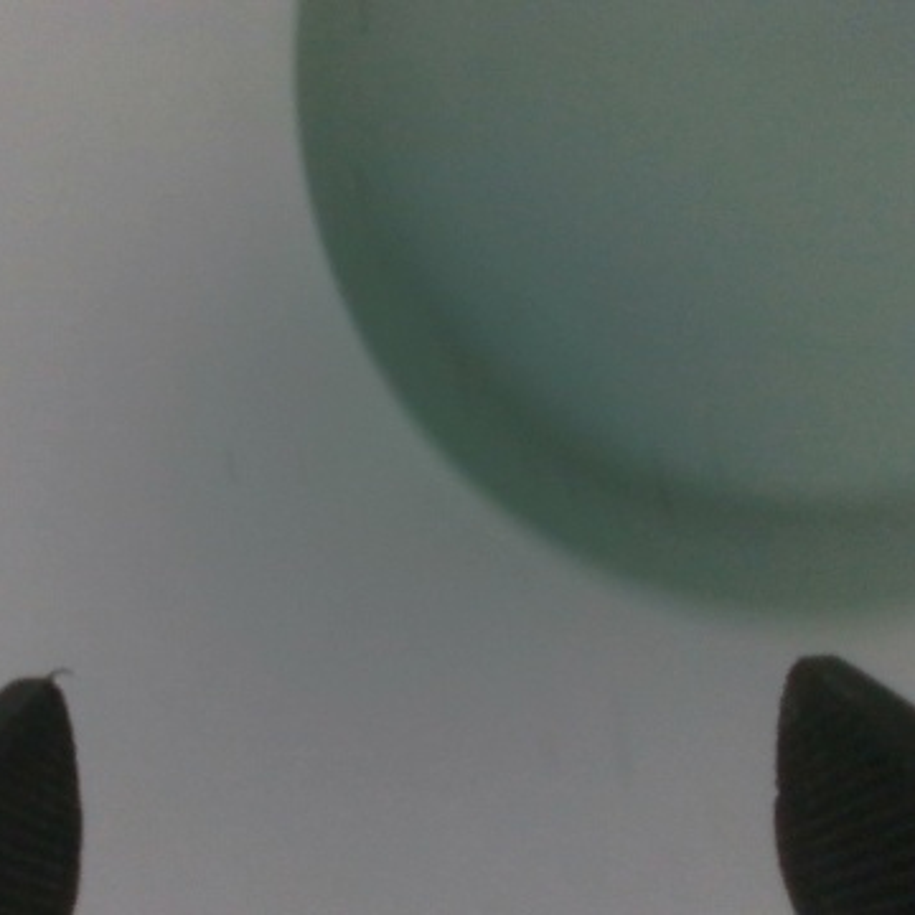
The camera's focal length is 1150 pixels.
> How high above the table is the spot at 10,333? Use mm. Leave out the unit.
0
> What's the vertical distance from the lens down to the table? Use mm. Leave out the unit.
226
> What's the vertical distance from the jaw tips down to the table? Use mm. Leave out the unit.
107
